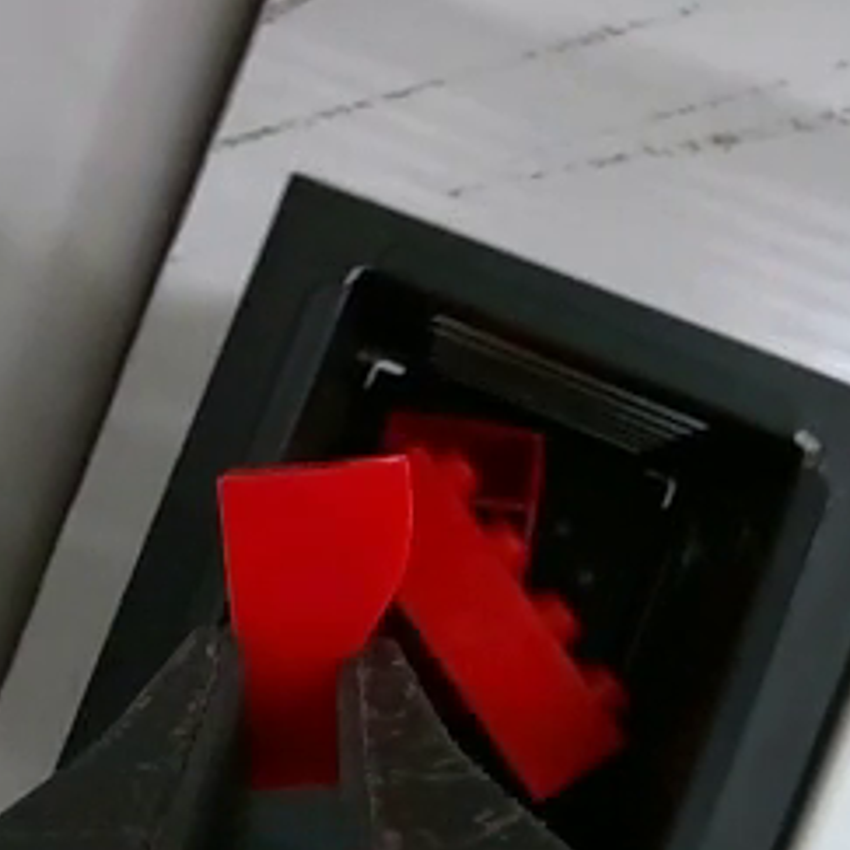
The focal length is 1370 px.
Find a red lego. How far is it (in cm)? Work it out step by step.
Pixel: (306, 568)
Endpoints: (313, 467), (333, 778)
Span in pixels = √((333 - 313)² + (778 - 467)²) = 312 px
True span ≈ 3.1 cm
Distance = focal length · true span / span in pixels = 1370 · 3.1 / 312 = 13.6 cm
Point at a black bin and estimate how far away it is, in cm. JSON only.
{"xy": [806, 491], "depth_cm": 20.5}
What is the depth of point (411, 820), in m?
0.091
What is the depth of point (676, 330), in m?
0.207
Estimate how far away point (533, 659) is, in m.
0.237
